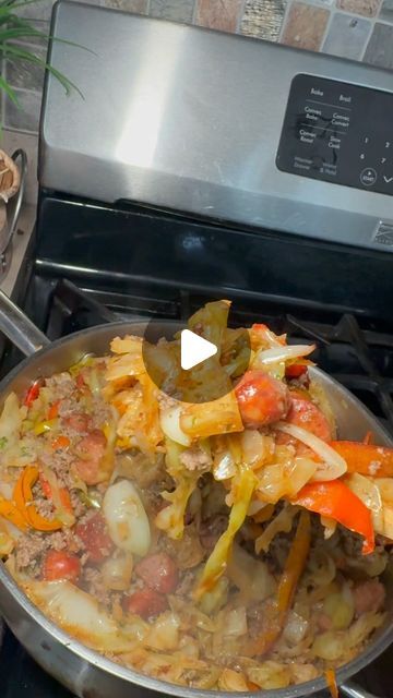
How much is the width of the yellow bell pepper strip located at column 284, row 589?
Around 1.1 centimeters.
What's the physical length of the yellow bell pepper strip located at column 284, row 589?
Around 9.6 centimeters.
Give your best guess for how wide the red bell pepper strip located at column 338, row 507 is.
Around 2.0 centimeters.
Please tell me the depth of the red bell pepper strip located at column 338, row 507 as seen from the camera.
Around 63.4 centimeters.
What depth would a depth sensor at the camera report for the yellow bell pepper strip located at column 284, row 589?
Around 71.8 centimeters.
